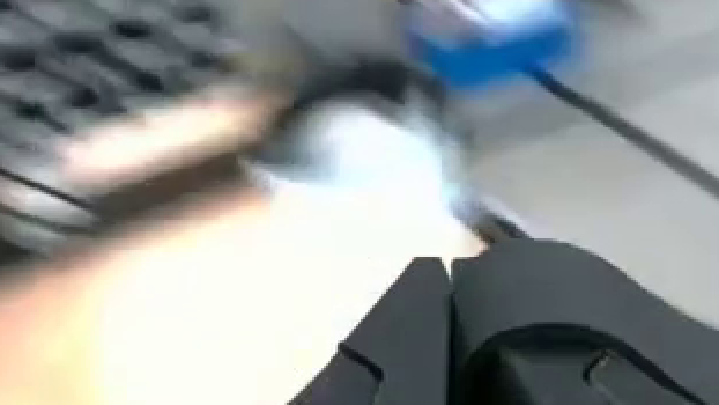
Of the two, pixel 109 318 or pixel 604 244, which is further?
pixel 604 244

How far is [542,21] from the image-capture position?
2.414m

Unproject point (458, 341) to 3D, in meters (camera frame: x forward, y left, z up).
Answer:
(0.087, -0.012, -0.016)

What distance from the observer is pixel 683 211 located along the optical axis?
1.869 m

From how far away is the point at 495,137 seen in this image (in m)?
2.249

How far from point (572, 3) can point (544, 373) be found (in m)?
2.599

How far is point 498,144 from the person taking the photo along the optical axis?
7.261 feet

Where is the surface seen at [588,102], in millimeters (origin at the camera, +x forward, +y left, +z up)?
(2339, -727, 317)

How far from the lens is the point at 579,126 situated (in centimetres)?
223.6

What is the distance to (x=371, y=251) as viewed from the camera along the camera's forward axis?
401 millimetres

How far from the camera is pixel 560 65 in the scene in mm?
2526

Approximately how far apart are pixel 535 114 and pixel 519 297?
2.323 m

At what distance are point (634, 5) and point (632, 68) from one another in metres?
0.493

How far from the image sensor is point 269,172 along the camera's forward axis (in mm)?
387

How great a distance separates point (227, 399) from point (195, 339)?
0.212 feet

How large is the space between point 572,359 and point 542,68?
254.5cm

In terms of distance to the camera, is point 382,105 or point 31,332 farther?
point 31,332

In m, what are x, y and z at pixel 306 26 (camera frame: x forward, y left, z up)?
(2.883, 0.206, 0.688)

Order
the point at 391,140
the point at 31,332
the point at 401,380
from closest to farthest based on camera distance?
1. the point at 401,380
2. the point at 391,140
3. the point at 31,332

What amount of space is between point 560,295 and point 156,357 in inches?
19.08

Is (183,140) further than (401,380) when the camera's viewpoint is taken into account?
Yes

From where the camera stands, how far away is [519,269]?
9.6 cm

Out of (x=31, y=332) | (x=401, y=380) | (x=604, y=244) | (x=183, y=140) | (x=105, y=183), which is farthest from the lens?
(x=604, y=244)
